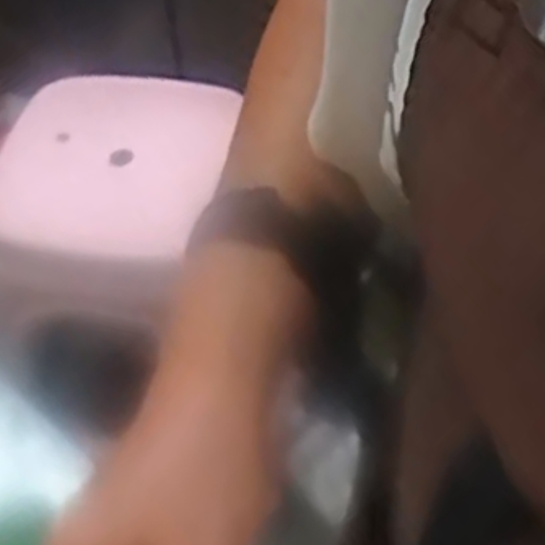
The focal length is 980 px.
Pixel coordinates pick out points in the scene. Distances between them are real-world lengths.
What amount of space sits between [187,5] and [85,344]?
1.935ft

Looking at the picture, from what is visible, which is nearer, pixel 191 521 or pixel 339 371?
pixel 191 521

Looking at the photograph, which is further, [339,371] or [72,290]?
[72,290]

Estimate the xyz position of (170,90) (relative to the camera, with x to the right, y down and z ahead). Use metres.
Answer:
(-0.128, -0.228, 1.213)

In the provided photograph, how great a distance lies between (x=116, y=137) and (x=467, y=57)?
3.198 ft

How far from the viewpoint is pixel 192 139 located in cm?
123.5

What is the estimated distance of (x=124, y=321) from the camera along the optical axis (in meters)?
1.229

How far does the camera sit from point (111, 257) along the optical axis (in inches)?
47.74

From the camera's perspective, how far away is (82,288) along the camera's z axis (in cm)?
119.5

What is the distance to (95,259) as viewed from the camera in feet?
3.936

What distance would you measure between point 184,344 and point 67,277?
870mm

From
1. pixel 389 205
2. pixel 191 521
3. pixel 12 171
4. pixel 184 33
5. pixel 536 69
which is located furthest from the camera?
pixel 184 33

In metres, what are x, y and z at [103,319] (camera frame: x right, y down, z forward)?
(-0.209, 0.058, 1.216)

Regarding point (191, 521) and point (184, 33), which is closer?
point (191, 521)

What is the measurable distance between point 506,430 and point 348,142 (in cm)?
15.6

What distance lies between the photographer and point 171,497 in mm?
316

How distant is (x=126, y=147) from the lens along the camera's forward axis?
3.889 ft

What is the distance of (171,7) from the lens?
151.5 cm

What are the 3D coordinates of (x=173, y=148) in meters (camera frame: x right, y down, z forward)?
(-0.124, -0.155, 1.222)

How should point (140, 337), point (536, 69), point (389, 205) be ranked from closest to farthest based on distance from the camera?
1. point (536, 69)
2. point (389, 205)
3. point (140, 337)

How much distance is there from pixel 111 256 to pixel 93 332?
0.096 meters

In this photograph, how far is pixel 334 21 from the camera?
340mm

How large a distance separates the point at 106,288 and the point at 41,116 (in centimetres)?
22.9
